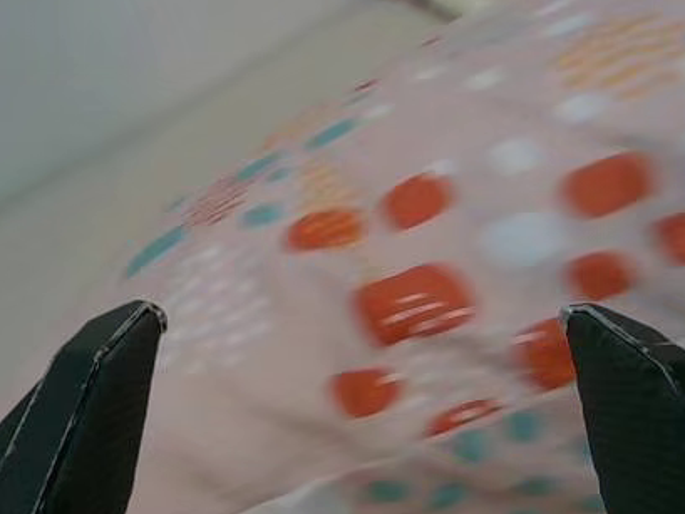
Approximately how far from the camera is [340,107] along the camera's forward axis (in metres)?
0.377

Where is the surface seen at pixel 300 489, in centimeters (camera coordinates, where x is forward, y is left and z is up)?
(25.4, 1.6, -8.6)

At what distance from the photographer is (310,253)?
0.962 ft

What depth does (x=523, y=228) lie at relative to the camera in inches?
10.68

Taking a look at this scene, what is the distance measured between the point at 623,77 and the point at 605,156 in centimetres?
4.2

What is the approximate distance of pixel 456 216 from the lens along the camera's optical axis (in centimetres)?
28.2

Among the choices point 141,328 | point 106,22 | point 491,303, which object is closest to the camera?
point 141,328

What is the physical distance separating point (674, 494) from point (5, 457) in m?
0.075

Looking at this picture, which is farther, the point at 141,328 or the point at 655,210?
the point at 655,210

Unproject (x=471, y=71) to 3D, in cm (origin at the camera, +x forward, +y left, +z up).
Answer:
(34.0, -6.4, 9.3)

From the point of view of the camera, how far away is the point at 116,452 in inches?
3.45

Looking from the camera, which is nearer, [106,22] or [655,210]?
[655,210]

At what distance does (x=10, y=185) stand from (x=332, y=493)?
76.8 centimetres

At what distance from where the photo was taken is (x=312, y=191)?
31.8 cm

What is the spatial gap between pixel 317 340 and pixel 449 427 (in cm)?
6.0

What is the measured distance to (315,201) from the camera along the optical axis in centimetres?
31.2

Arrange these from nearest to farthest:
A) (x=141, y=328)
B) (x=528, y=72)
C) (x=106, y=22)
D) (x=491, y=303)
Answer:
(x=141, y=328) < (x=491, y=303) < (x=528, y=72) < (x=106, y=22)

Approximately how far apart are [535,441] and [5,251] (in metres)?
0.683

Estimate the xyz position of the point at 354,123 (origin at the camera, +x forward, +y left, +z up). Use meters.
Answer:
(0.348, -0.006, 0.069)

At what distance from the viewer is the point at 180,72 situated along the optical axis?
35.25 inches

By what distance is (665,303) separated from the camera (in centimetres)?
25.6

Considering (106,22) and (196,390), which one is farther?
(106,22)

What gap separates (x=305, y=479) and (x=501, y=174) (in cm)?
14.4
